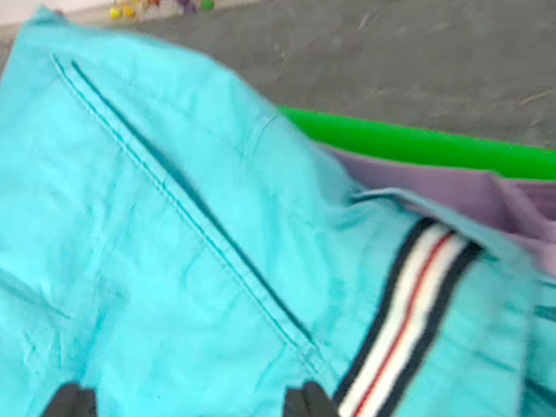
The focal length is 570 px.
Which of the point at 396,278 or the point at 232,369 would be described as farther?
the point at 232,369

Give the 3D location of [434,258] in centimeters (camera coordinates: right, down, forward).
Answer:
(4.3, 1.1, 17.9)

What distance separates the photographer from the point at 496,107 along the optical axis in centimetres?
32.6

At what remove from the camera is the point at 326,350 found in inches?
8.59

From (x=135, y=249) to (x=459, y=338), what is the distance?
0.378 feet

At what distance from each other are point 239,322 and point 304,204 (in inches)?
2.13

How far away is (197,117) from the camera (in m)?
0.222

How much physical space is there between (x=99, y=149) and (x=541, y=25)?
249 millimetres

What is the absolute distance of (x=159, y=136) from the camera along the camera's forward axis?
22.6 centimetres

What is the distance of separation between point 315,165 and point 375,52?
18.2 cm

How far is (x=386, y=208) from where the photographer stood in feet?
0.614

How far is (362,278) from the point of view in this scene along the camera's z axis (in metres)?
0.193

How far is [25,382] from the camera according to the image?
220 millimetres

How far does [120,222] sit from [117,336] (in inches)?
1.64

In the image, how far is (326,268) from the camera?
8.27 inches

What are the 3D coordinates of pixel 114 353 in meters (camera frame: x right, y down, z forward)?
(-0.066, 0.052, 0.230)

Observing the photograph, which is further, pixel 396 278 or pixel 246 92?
pixel 246 92

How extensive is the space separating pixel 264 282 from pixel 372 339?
0.043m

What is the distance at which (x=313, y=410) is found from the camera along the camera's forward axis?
9.8 centimetres

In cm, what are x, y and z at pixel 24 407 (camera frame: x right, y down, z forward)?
(-9.8, 7.0, 22.1)
